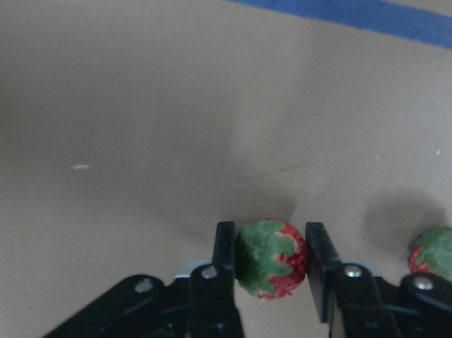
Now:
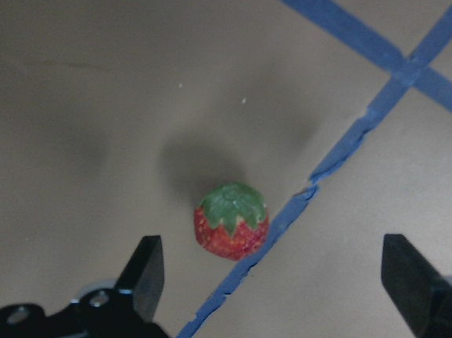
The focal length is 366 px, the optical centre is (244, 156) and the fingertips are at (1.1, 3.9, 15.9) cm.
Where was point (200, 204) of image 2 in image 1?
[422, 258]
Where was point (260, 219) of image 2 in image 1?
out of view
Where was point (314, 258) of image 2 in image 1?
out of view
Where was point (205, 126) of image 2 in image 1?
[404, 184]
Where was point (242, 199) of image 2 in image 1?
out of view
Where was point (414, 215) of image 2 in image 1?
out of view
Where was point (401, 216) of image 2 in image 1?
out of view
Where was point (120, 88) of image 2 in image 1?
[323, 175]
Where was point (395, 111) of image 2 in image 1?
out of view
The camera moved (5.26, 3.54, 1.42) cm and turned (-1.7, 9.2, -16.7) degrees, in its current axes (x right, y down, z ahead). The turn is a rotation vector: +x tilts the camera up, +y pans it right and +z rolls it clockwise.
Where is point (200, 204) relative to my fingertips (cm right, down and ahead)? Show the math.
Match in image 1: (422, 258)
Lens distortion: small
Corrected for the turn = (422, 258) rotated by (1.7, -9.2, 16.7) degrees = (321, 277)
Parallax in x = 321 - 200 = 121 px
Pixels from centre = 321 - 244 = 77 px
Depth = (focal length × move right - pixels from centre × move ahead) / parallax = (366 × 5.26 - 77 × 1.42) / 121 = (1925.16 - 109.34) / 121 = 1815.82 / 121 = 15.0 cm
Right of the camera = (x - centre x) × depth / focal length = (200 - 244) × 15.0 / 366 = -1.8 cm
Down from the camera = (y - centre y) × depth / focal length = (204 - 156) × 15.0 / 366 = 2.0 cm
From the fingertips = (right, down, depth) - fingertips = (-1.8, 2.0, 15.0) - (1.1, 3.9, 15.9) = (-2.9, -1.9, -0.9) cm
Between the fingers? no
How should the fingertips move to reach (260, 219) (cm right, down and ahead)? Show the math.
Match in image 1: out of view, so can't triangulate
Estimated depth ≈ 14.9 cm
Right of the camera = (x - centre x) × depth / focal length = (260 - 244) × 14.9 / 366 = 0.7 cm
Down from the camera = (y - centre y) × depth / focal length = (219 - 156) × 14.9 / 366 = 2.6 cm
From the fingertips = (right, down, depth) - fingertips = (0.7, 2.6, 14.9) - (1.1, 3.9, 15.9) = (-0.4, -1.3, -1.0) cm
Between the fingers? maybe
